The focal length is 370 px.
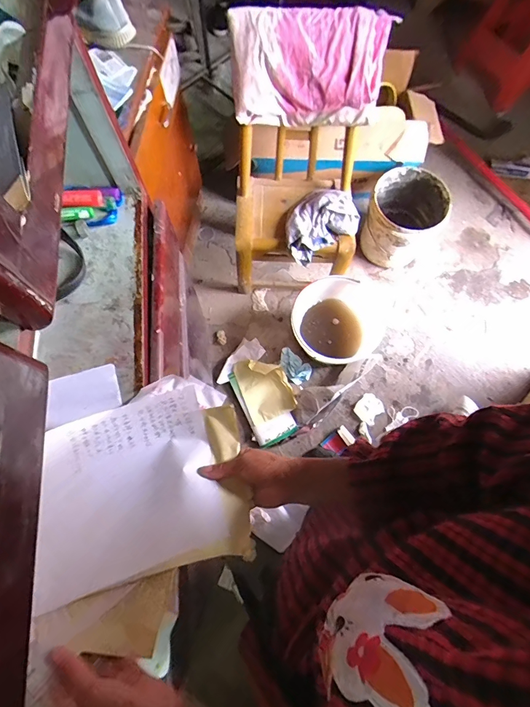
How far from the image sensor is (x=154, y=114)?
32.92 inches

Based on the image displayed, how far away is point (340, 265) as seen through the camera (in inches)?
46.06

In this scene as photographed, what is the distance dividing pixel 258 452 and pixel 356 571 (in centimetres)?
17.9

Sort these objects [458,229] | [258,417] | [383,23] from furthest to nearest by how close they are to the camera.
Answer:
[458,229] → [258,417] → [383,23]

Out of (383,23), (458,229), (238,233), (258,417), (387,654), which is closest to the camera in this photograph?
(387,654)

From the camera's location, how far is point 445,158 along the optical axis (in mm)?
1462

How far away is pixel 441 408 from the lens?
4.026 feet

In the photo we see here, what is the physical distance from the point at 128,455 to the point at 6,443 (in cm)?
30.2

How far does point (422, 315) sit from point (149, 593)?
1219mm

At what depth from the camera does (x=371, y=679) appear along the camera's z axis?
0.612 ft

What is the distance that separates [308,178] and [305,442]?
33.09 inches

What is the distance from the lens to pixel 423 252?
52.86 inches

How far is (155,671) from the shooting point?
1.429ft

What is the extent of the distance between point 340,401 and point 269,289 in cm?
47.6

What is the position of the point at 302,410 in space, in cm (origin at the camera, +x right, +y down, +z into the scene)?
(12.2, 18.7, 120.6)

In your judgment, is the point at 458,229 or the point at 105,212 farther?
the point at 458,229

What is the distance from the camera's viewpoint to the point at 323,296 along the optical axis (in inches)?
47.99

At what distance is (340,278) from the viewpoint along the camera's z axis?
1.167 m

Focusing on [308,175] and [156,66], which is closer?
[156,66]

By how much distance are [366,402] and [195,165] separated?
970 mm

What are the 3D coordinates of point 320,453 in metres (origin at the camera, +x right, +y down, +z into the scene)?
(0.179, 0.322, 1.181)

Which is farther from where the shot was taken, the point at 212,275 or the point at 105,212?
the point at 212,275

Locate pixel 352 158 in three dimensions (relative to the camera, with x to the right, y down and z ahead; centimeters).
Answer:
(24.2, -54.2, 102.1)
